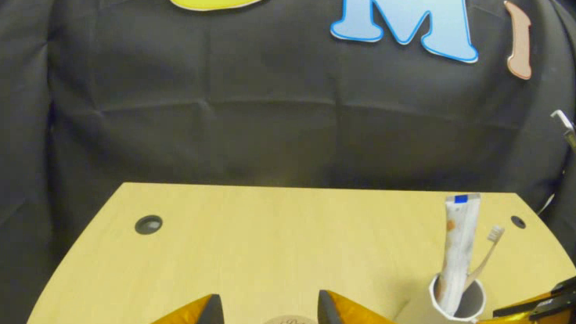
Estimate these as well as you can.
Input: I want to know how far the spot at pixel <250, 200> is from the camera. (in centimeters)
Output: ~49.5 cm
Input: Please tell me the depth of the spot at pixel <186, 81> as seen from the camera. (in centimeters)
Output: ~56.7 cm
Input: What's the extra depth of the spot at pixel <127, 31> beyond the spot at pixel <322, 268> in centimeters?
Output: ~14.2 cm
